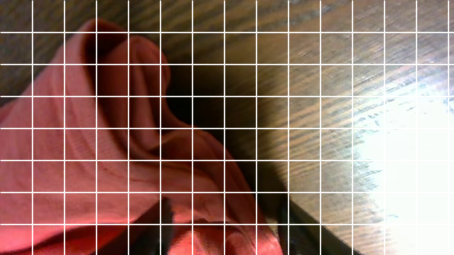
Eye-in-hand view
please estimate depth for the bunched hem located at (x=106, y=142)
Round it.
6 cm

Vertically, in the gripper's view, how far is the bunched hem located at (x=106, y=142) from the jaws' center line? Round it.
Up 4 cm

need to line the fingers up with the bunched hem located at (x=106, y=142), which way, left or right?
Left

